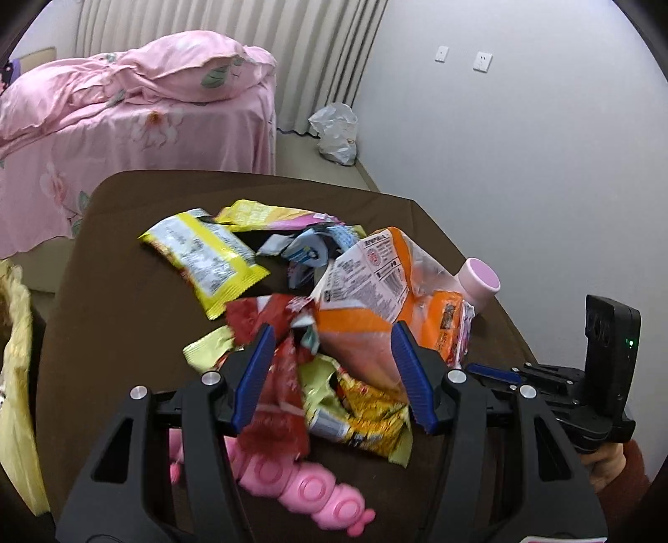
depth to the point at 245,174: 338 mm
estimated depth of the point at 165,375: 129 mm
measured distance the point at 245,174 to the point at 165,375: 291 mm
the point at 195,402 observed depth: 60 mm
